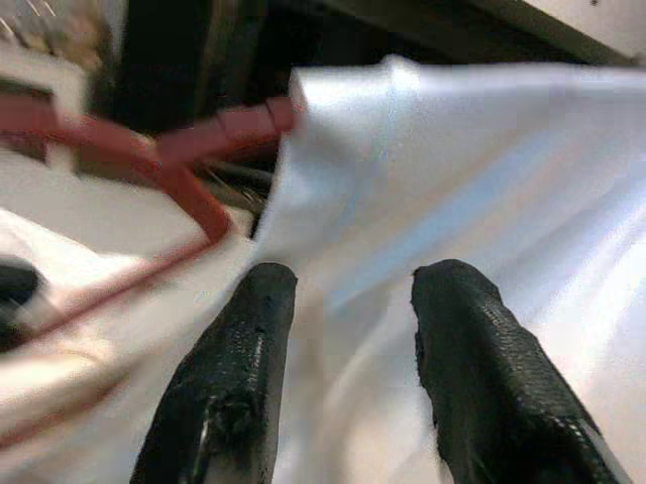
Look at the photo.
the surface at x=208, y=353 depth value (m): 0.06
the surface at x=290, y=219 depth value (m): 0.10
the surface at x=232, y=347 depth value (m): 0.06
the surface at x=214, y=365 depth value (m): 0.06
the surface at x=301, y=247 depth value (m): 0.10
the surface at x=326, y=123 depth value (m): 0.08
